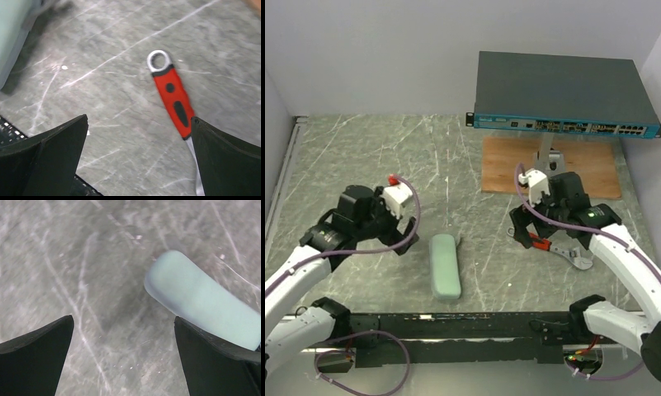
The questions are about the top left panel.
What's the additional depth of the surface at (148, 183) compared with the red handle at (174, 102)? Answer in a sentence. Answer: I'd say 4.6 cm.
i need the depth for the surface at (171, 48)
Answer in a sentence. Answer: The depth is 24.5 cm.
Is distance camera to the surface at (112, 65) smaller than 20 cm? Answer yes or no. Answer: no
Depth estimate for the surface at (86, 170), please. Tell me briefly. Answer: Looks like 30.2 cm.
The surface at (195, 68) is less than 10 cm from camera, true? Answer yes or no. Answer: no
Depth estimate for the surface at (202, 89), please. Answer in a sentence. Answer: It's 24.8 cm away.
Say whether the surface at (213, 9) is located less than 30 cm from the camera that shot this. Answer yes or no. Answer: yes
